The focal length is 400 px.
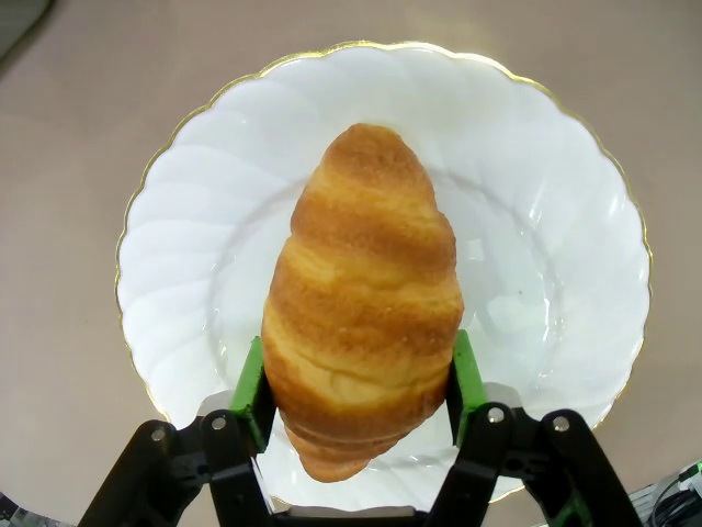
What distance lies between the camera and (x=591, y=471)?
0.07m

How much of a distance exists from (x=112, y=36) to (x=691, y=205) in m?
0.25

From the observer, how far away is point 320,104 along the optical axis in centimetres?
11.3

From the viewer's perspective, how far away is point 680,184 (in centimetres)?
12.1

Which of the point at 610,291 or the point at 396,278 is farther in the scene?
the point at 610,291

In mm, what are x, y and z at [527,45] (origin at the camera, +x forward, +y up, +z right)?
(110, 77, 60)

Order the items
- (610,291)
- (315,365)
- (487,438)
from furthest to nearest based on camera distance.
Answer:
(610,291) → (315,365) → (487,438)

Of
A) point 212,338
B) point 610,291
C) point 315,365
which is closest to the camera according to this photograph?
point 315,365

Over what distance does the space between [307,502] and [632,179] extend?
8.68 inches

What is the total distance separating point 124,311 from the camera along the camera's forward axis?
0.15 meters

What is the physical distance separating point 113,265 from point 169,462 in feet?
0.35

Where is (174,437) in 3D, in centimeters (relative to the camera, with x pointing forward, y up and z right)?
(9.3, -4.4, -4.7)

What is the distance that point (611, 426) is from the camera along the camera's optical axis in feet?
0.57

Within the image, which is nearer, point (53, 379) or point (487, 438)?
point (487, 438)

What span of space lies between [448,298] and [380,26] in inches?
3.55

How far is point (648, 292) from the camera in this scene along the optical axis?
0.13 meters

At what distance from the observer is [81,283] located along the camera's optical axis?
164mm

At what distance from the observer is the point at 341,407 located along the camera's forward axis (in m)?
0.11

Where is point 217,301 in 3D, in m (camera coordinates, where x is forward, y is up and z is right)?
(0.147, -0.011, -0.052)

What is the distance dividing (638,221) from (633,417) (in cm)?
12.6

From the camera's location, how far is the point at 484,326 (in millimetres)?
144

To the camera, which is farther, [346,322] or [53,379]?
[53,379]

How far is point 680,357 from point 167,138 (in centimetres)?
26.3
